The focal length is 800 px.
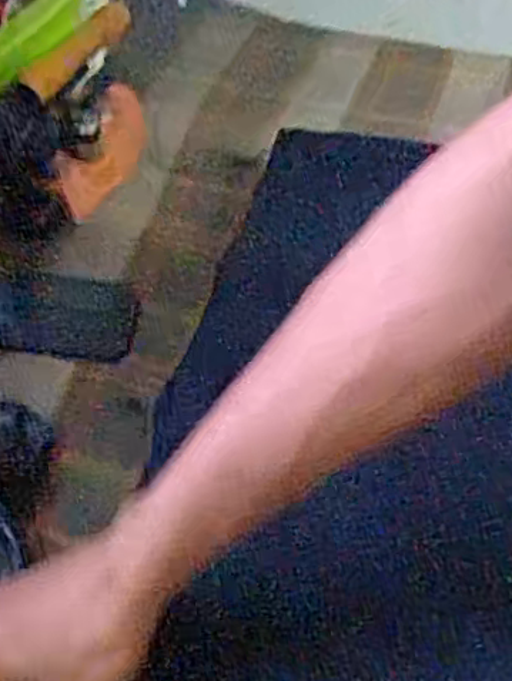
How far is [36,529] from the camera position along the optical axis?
1.609ft

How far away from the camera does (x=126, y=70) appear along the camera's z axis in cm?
83.3

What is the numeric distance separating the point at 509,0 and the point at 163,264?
596 millimetres

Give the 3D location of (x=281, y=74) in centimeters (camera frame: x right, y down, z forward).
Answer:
(2.6, -29.1, 89.9)

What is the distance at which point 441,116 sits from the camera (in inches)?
34.79

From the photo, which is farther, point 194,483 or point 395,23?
point 395,23

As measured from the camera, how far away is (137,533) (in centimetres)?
35.8

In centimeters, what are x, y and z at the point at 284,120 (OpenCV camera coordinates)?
(2.8, -23.4, 87.3)

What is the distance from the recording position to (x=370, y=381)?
0.333 metres

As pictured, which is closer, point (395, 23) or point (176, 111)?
point (176, 111)

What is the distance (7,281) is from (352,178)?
0.312m

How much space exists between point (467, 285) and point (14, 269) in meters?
0.438

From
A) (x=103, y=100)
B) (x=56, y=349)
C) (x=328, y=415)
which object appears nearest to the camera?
(x=328, y=415)

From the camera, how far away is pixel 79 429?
0.557m

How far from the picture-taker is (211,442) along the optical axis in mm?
352

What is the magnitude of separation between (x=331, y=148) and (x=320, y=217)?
2.41 inches

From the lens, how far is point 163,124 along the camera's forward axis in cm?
86.3

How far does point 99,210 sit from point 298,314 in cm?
41.0

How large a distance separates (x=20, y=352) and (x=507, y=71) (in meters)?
0.593

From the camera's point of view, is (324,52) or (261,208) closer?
(261,208)

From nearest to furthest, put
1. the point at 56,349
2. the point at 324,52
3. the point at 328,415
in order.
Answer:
the point at 328,415 < the point at 56,349 < the point at 324,52

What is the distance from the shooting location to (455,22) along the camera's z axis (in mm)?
1017

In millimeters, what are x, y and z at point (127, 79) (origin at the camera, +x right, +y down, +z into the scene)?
(-135, -271, 836)
